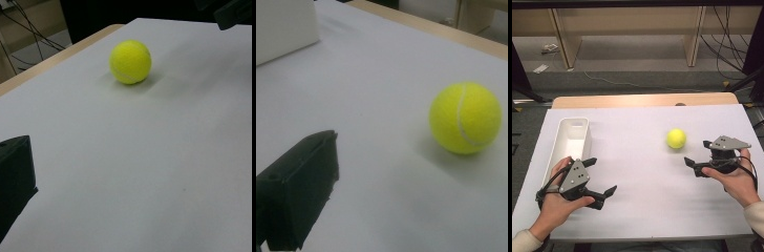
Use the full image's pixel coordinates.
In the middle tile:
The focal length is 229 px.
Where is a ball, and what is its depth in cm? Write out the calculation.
Position in the image: (465, 117)
Opposite edges: (439, 143), (491, 92)
Apparent span = √((491 − 439)² + (143 − 92)²) = 73 px
Real span ≈ 6.3 cm
Distance = focal length × real span / apparent span = 229 × 6.3 / 73 = 19.8 cm
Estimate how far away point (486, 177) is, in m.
0.21
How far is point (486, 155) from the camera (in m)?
0.23
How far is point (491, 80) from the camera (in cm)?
32.1
